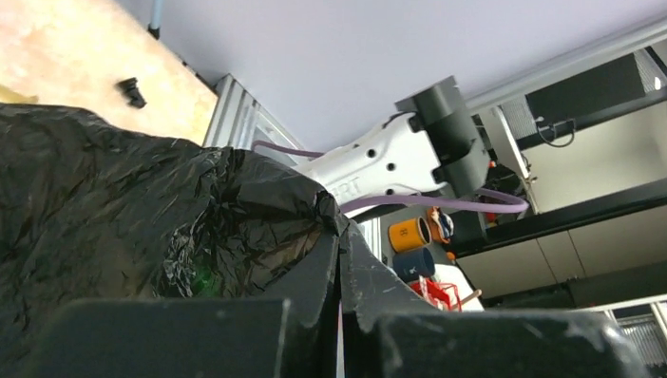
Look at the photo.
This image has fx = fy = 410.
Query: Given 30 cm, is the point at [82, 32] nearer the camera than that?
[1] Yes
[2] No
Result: [2]
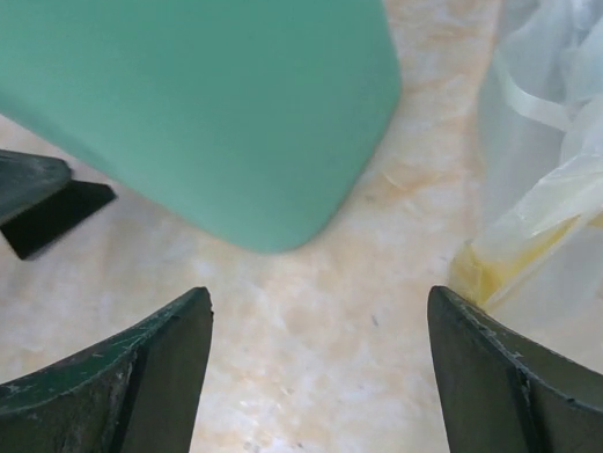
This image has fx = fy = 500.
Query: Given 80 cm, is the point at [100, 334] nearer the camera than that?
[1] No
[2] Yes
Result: [2]
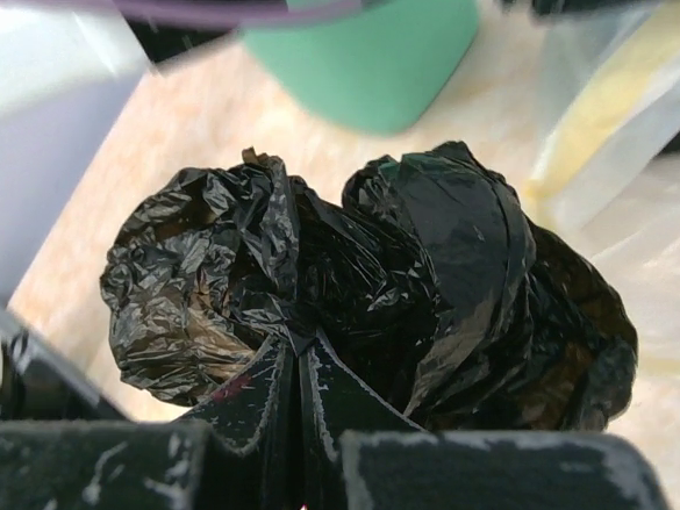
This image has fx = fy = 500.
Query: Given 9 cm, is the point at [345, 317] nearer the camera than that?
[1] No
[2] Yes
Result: [1]
